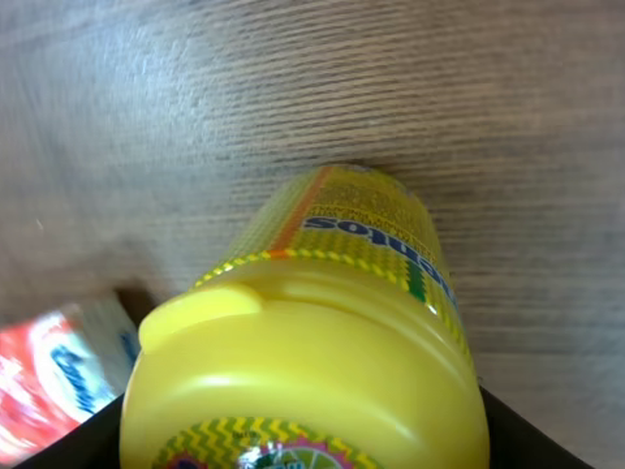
Distance from camera: which is greater, point (543,405) or point (215,37)? Answer: Point (543,405).
Which one's nearer, point (409,279) or point (222,42)? Answer: Point (409,279).
Point (20,318) to point (543,405), how far in millimeters? Answer: 217 mm.
Which lies at a shorter distance from the camera: point (20,318) or point (503,355)? Answer: Point (503,355).
How far into the scene is point (181,197), counting from the camera in millimeters? Answer: 148 mm.
Estimate the true distance between point (503,355) and point (215,37). In millimeters, please. Answer: 140 mm.
